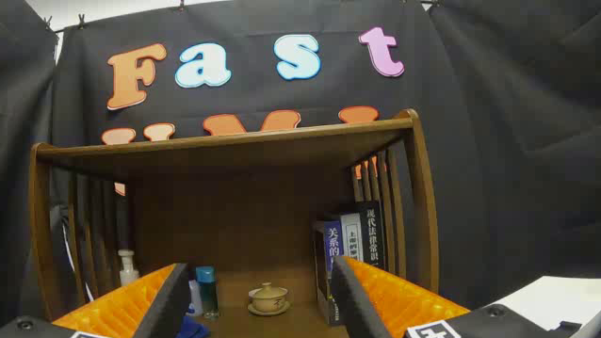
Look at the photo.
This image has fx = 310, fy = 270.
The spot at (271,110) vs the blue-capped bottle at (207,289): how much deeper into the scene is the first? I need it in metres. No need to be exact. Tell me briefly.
Roughly 0.64 metres farther from the camera.
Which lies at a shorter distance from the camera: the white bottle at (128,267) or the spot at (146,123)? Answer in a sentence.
The white bottle at (128,267) sits closer.
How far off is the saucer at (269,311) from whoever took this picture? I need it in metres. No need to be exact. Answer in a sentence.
It's roughly 0.63 metres from the lens.
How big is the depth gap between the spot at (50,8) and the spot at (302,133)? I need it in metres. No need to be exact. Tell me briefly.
Roughly 1.19 metres.
